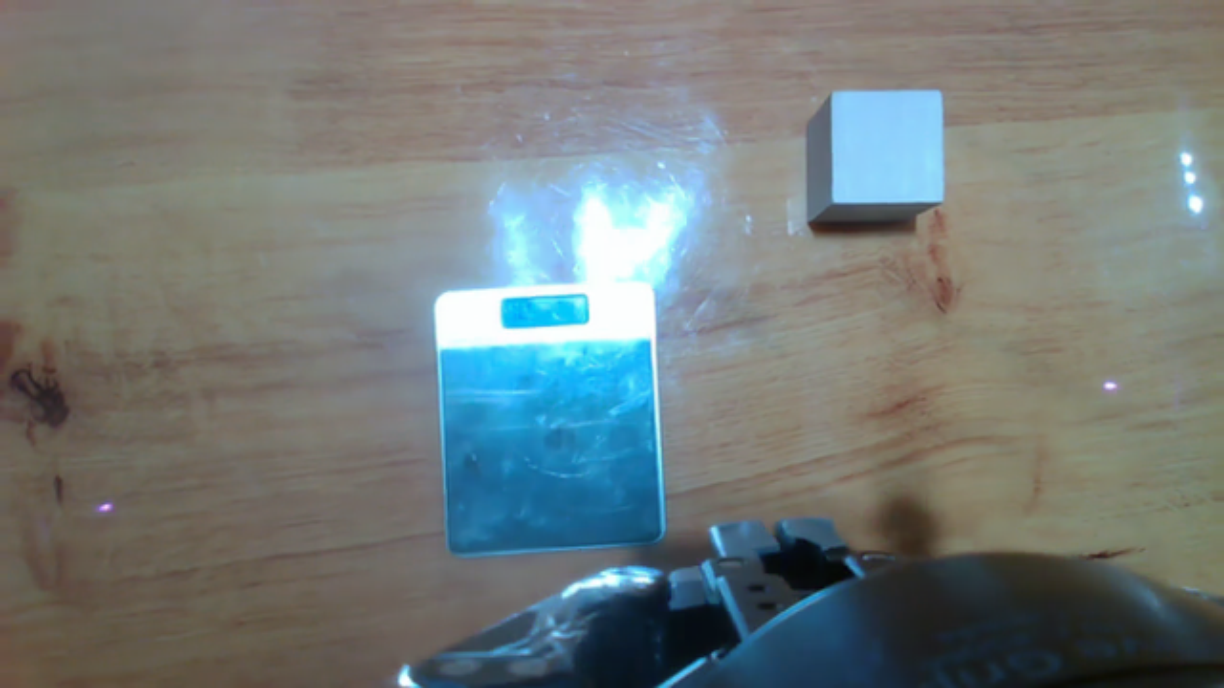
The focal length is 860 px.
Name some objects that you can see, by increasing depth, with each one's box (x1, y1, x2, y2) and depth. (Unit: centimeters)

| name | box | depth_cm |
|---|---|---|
| white cube | [807, 90, 945, 224] | 38.1 |
| digital kitchen scale | [434, 283, 666, 554] | 41.4 |

